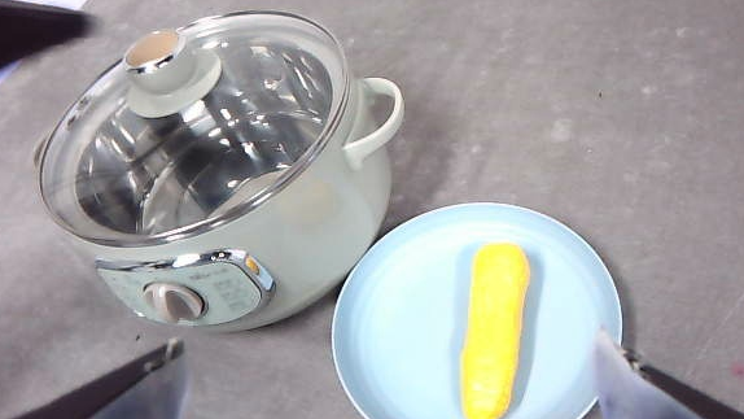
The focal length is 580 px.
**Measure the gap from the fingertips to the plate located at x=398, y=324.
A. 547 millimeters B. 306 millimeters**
B.

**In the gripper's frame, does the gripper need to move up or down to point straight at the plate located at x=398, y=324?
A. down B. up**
A.

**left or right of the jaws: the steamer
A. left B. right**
A.

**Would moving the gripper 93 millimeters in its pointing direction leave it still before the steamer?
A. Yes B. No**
A.

